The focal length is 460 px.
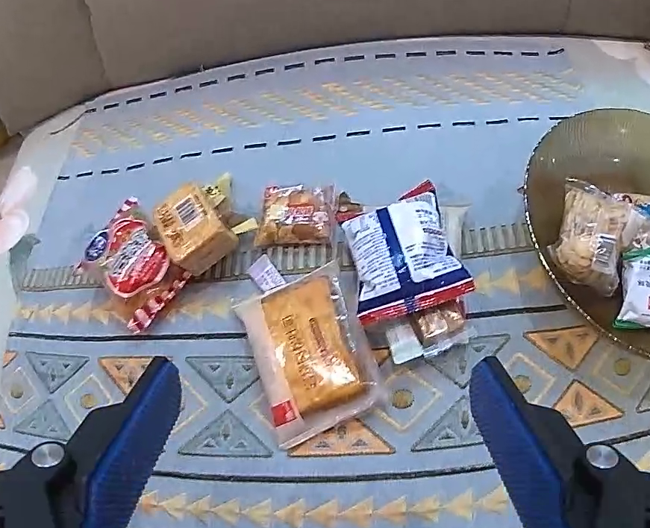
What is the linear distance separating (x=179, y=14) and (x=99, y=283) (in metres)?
0.362

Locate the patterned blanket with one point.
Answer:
(323, 507)

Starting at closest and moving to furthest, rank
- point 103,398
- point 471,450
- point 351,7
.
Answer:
point 471,450 → point 103,398 → point 351,7

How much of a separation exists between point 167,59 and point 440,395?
1.817ft

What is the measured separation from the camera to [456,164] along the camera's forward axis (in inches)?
18.50

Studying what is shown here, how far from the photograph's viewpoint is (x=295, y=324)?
373 mm

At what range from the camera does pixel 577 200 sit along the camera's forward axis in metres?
0.355

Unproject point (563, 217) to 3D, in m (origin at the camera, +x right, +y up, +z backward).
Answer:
(0.209, 0.039, -0.361)

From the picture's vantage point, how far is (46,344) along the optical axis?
42.7 cm

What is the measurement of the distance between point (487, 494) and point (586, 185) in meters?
0.280

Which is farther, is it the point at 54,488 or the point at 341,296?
the point at 341,296

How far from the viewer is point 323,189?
44.7 cm

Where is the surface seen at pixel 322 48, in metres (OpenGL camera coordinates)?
(-0.004, 0.290, -0.573)

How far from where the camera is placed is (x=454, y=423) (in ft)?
1.137

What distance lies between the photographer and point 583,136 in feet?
1.279

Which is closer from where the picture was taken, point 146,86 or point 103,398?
point 103,398

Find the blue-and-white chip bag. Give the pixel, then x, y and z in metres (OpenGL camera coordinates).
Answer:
(405,256), at (0.063, 0.005, -0.357)

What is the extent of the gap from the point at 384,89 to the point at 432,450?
41.5cm

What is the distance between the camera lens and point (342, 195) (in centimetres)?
46.9
